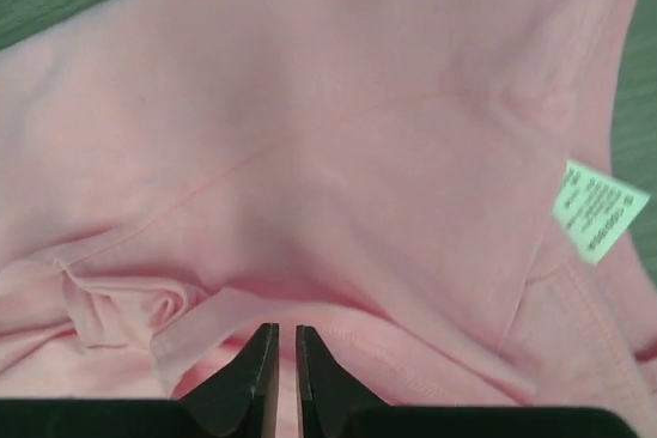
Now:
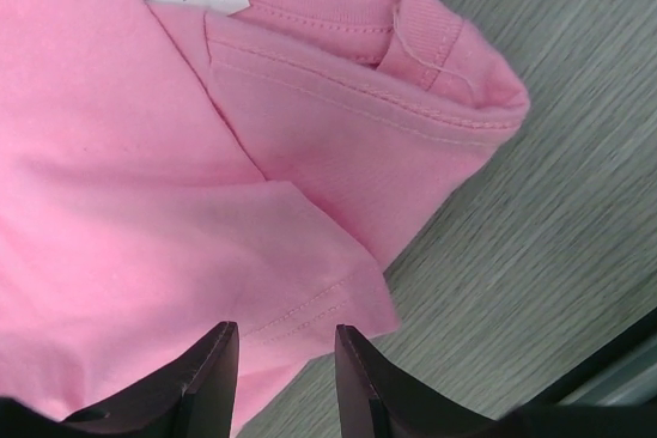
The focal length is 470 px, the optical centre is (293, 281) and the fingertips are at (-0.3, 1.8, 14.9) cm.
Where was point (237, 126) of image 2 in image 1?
[521, 320]
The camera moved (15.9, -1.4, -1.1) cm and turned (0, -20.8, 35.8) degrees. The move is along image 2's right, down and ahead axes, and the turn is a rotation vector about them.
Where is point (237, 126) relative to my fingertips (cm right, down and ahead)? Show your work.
In image 1: (521, 320)
Lens distortion: small
Without the rotation = (521, 320) rotated by (0, 20.8, -35.8) degrees = (749, 86)
Parallax in x = 749 − 237 = 512 px
Pixels from centre = 749 − 293 = 456 px
Depth = (focal length × move right − pixels from centre × move ahead) ÷ parallax = (470 × 15.9 − 456 × (-1.1)) ÷ 512 = (7473 − (-501.6)) ÷ 512 = 7974.6 ÷ 512 = 15.6 cm
Right of the camera = (x − centre x) × depth ÷ focal length = (237 − 293) × 15.6 ÷ 470 = -1.9 cm
Down from the camera = (y − centre y) × depth ÷ focal length = (126 − 281) × 15.6 ÷ 470 = -5.1 cm
Offset = (right, down, depth) − fingertips = (-1.9, -5.1, 15.6) − (-0.3, 1.8, 14.9) = (-1.6, -6.9, 0.7) cm
Would closing now pinch that exact spot? no
